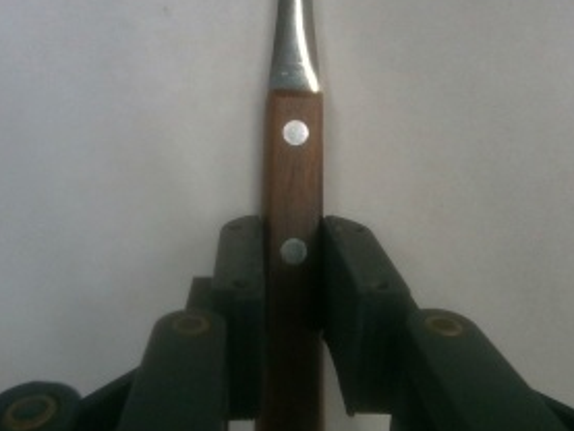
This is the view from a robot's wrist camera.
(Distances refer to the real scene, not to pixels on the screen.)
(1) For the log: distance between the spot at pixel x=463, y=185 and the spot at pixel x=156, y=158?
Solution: I get 7.7 cm.
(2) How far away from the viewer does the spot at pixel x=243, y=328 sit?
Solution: Around 6.8 cm.
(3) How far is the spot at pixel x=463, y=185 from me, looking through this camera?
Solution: Around 11.7 cm.
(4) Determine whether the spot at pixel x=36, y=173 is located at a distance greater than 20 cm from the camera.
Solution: nope
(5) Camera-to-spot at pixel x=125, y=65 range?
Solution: Roughly 11.2 cm from the viewpoint.
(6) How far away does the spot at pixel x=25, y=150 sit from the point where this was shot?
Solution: Close to 10.9 cm.
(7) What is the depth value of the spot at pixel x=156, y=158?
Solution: Estimated at 11.1 cm.
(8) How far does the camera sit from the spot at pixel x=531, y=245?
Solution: 11.8 cm from the camera.
